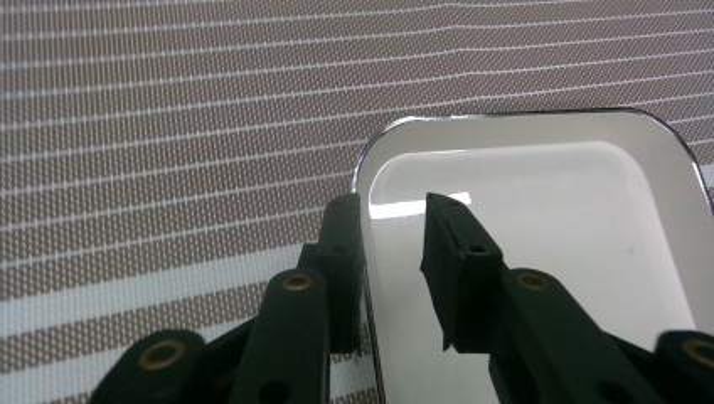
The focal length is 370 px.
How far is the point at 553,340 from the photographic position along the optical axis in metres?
0.06

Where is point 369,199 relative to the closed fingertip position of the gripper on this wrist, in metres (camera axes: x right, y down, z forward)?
(-0.005, -0.009, 0.034)

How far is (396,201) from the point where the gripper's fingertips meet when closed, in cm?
3.6

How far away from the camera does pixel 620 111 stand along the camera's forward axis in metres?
0.17

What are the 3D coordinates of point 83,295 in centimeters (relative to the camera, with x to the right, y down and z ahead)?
(-9.4, 3.2, 12.4)

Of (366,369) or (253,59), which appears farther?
(253,59)

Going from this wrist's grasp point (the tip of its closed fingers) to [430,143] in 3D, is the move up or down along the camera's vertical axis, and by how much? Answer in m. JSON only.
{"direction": "up", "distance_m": 0.032}

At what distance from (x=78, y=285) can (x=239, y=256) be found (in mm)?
54

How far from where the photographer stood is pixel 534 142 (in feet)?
0.55

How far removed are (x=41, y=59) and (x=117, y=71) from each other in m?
0.03

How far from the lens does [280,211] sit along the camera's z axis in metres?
0.14

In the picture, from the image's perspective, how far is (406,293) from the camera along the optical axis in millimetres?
140

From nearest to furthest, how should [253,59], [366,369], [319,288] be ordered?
[319,288]
[366,369]
[253,59]

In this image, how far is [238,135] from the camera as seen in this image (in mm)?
146

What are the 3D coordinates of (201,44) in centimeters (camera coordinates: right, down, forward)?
(-6.6, -6.7, 15.4)

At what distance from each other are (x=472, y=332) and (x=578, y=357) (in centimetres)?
2.8

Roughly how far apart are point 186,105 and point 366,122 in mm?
74

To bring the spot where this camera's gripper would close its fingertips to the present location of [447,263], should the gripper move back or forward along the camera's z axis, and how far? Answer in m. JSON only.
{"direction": "back", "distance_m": 0.031}

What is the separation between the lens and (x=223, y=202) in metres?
0.14

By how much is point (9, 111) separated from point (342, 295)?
14.8cm

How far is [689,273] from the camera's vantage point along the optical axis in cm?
15.7

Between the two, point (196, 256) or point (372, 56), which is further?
point (372, 56)

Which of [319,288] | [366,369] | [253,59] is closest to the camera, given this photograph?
[319,288]

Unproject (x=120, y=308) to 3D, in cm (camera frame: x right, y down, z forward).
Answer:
(-8.1, 3.7, 12.4)

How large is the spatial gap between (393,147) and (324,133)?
29mm

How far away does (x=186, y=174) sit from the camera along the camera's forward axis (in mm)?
139

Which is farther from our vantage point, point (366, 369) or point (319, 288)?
point (366, 369)
